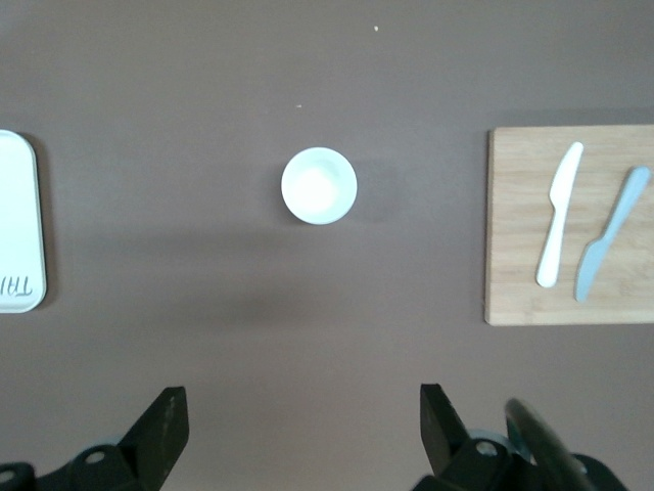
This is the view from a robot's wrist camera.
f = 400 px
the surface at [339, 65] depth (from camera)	463 mm
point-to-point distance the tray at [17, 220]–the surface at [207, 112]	270 mm
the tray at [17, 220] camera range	480 mm
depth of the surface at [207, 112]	470 mm
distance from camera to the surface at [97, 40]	461 mm
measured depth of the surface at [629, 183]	461 mm
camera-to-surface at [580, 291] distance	480 mm
